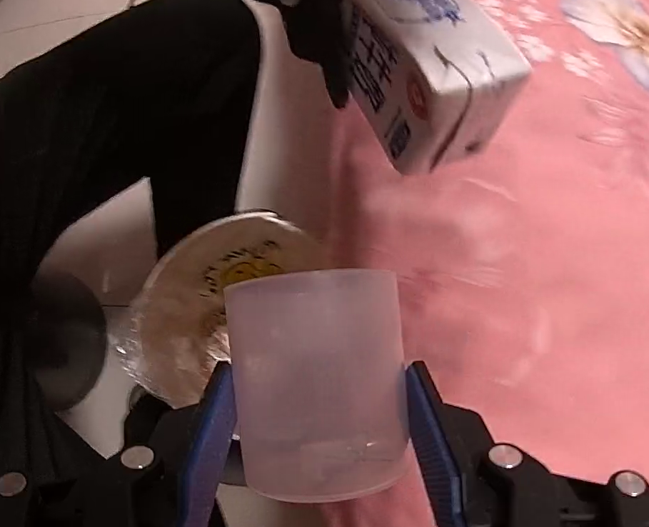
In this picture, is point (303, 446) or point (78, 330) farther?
point (78, 330)

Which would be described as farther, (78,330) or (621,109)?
(78,330)

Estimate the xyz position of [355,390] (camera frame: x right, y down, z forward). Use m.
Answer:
(0.007, 0.028, 0.096)

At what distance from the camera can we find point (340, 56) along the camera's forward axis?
0.146 m

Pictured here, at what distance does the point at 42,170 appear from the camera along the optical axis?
0.334m

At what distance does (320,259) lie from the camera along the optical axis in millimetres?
486

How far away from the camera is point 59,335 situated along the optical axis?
555mm

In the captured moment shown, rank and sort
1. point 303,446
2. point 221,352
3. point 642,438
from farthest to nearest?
1. point 221,352
2. point 642,438
3. point 303,446

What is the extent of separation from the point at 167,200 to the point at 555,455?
0.504m

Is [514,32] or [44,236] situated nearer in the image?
[514,32]

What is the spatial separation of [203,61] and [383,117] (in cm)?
33.2

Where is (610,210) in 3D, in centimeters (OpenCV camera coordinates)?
(18.8, -3.5, 24.3)

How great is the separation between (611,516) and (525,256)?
0.189 m

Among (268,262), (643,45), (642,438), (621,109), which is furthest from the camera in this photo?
(268,262)

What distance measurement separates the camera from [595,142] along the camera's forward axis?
0.853 feet

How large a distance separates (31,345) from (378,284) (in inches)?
21.70

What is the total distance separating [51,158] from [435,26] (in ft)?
1.195

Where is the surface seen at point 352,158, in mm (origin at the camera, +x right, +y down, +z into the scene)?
(20, -77, 313)

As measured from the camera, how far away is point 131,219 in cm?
79.1

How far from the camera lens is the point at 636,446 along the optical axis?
0.649 ft

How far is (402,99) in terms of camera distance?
0.123 meters

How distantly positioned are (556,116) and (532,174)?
6.0 centimetres

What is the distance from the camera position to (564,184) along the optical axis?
0.244 metres
